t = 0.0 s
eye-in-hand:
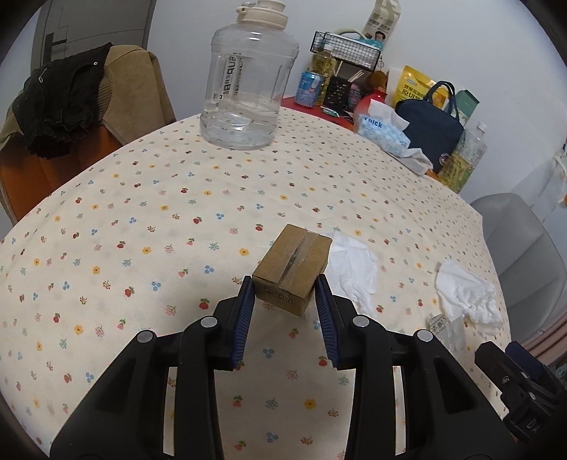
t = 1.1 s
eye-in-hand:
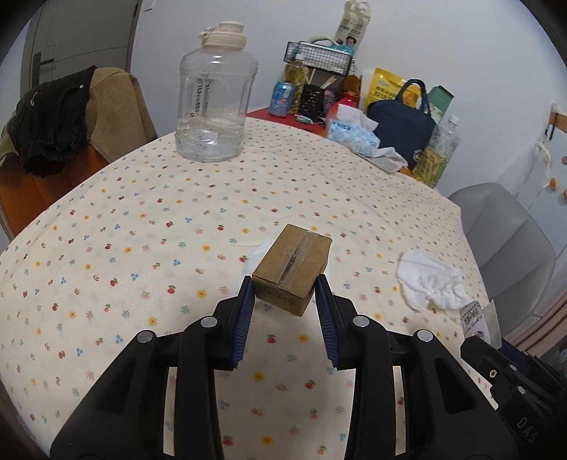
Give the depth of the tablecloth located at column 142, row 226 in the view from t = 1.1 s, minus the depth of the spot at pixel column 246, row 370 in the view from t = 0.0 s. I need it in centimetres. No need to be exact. 8 cm.
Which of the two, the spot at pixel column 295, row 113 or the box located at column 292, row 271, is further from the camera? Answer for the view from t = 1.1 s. The spot at pixel column 295, row 113.
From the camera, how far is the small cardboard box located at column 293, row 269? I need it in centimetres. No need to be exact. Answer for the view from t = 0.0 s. About 12 cm.
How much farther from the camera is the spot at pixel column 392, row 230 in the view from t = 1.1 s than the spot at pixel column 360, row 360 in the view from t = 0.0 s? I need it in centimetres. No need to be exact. 24 cm.
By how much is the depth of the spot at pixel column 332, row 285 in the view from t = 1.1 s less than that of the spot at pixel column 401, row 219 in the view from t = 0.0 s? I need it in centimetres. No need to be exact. 7 cm.
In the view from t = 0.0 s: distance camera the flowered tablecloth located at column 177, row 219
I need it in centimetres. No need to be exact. About 18 cm.
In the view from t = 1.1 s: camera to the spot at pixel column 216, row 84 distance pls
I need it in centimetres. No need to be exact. About 25 cm.
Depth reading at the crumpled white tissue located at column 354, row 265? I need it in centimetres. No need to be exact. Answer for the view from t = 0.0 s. About 17 cm.
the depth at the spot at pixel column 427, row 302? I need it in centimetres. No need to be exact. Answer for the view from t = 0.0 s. About 18 cm.
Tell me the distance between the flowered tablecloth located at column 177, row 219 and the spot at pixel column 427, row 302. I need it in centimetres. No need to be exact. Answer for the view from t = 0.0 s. About 26 cm.
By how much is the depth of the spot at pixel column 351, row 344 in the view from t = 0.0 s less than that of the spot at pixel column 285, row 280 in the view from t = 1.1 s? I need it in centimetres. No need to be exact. 4 cm.
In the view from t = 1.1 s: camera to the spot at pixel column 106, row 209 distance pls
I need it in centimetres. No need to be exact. About 20 cm.
